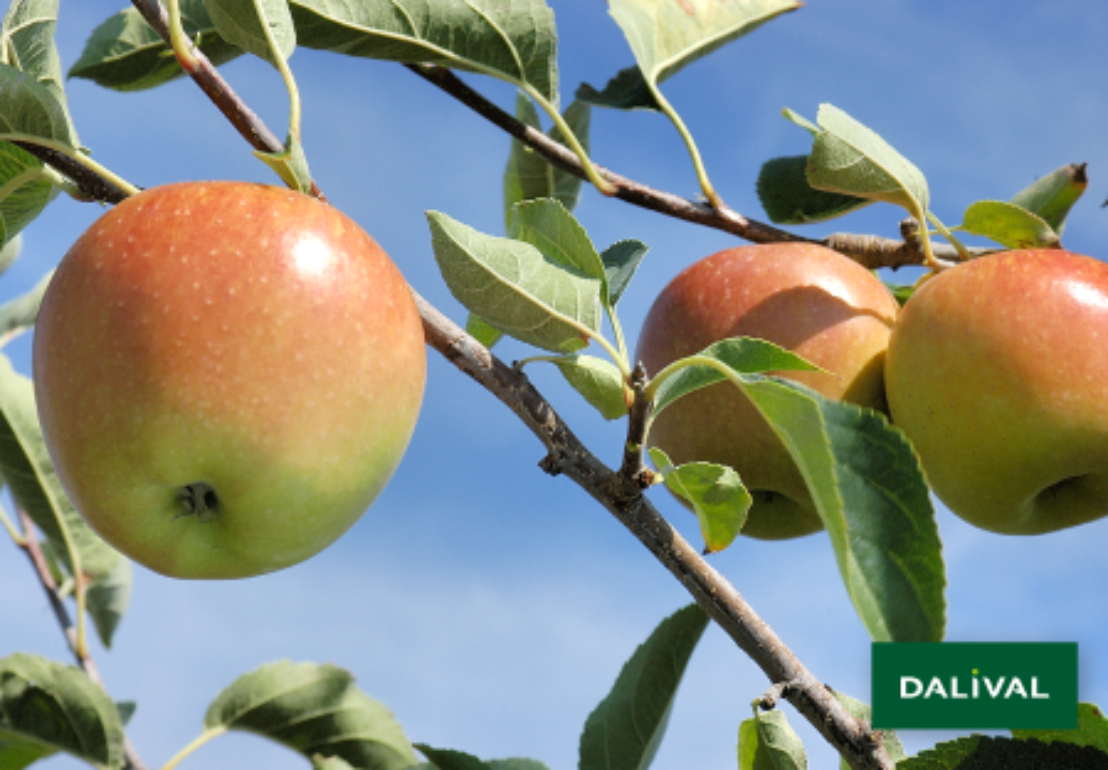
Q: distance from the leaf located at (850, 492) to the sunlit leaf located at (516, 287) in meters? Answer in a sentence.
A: They're about 0.087 meters apart.
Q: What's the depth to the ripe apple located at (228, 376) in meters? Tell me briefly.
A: Roughly 0.282 meters from the viewpoint.
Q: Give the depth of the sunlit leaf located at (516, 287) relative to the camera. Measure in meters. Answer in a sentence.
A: That's 0.324 meters.
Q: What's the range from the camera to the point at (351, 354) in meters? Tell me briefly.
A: Roughly 0.291 meters from the viewpoint.
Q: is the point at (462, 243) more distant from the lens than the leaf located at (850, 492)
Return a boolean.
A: True
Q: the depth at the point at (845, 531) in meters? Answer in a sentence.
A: It's about 0.268 meters away.
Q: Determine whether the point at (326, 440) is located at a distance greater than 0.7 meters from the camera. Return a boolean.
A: False
